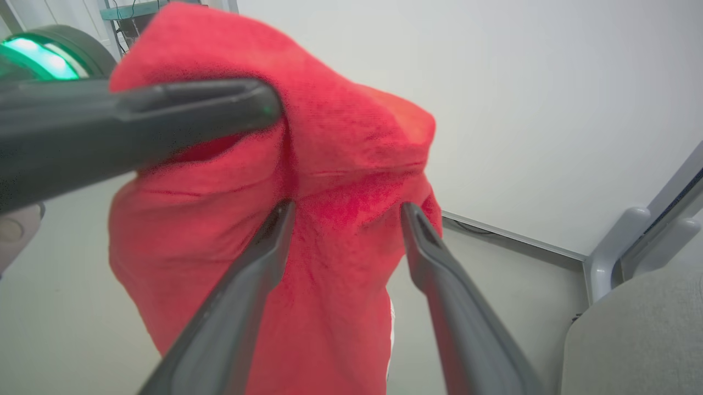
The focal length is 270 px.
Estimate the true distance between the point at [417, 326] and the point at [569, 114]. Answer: Estimated: 50.0 cm.
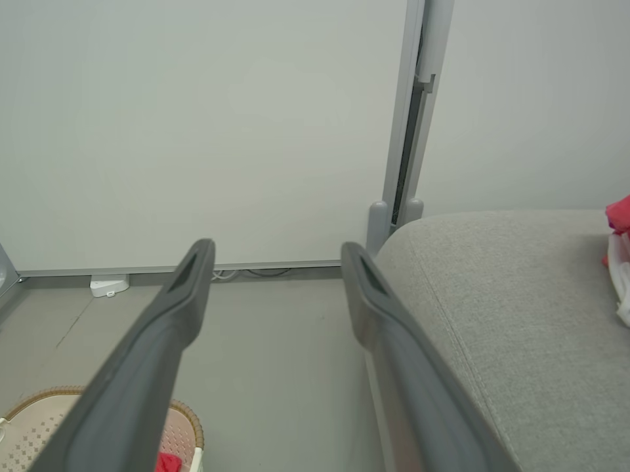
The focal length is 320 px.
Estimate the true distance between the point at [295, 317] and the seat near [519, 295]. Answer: Estimated: 52.7 cm.
